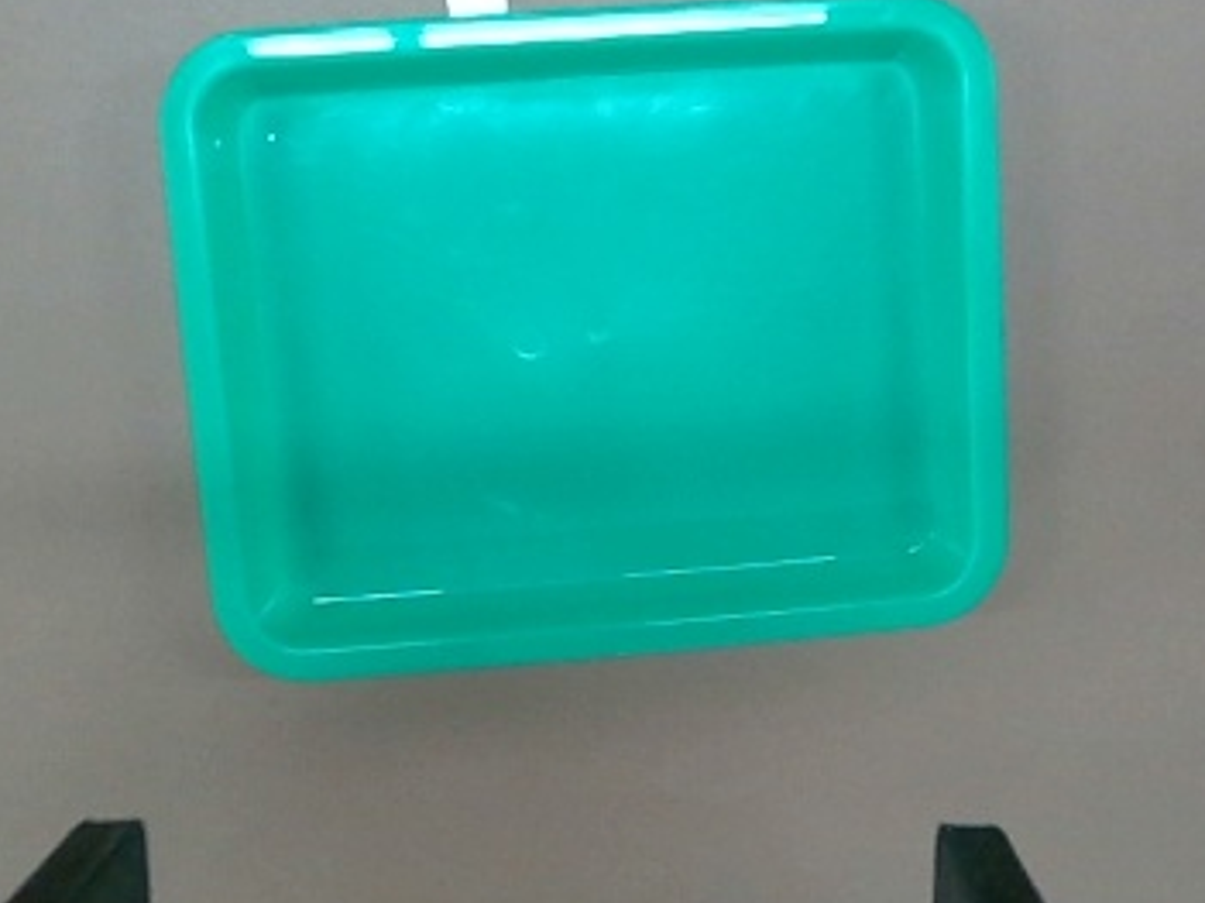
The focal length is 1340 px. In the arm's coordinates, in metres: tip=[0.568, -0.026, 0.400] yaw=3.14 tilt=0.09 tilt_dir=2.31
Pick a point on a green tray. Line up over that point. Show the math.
Green tray: at (592, 317)
Spot straight below the gripper: (543, 351)
Error right in the image ~ 0.021 m
Error up in the image ~ 0.013 m
Image right, in the arm's axes = (cos(yaw), sin(yaw)) = (cos(3.14), sin(3.14)) = (-1.000, 0.002)
Image up, in the arm's axes = (-sin(yaw), cos(yaw)) = (-0.002, -1.000)
Move = error right * image right + error up * image up = 0.021 * (-1.000, 0.002) + 0.013 * (-0.002, -1.000) = (-0.021, -0.013) m
New position = tip + move = (0.568, -0.026) + (-0.021, -0.013) = (0.547, -0.039) m
Distance to move = sqrt((-0.021)**2 + (-0.013)**2) = 0.025 m
Lined up to begin with (within 0.02 m)? 0.025 >= 0.02, so no
